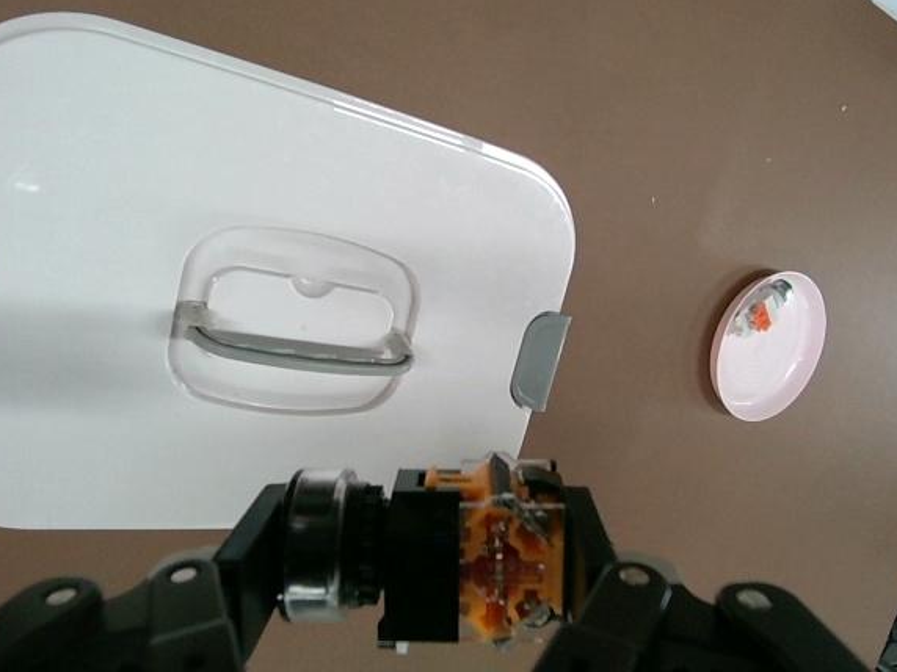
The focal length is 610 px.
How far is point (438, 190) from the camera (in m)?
0.331
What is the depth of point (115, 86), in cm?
25.4
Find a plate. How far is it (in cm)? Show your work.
Location: (764, 351)
Edge pixels: (743, 419), (792, 272)
Apparent span = sqrt((792 - 743)**2 + (419 - 272)**2) = 155 px
Physical span ~ 18.2 cm
Depth = focal length * physical span / apparent span = 610 * 18.2 / 155 = 71.6 cm
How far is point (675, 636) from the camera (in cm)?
10.3
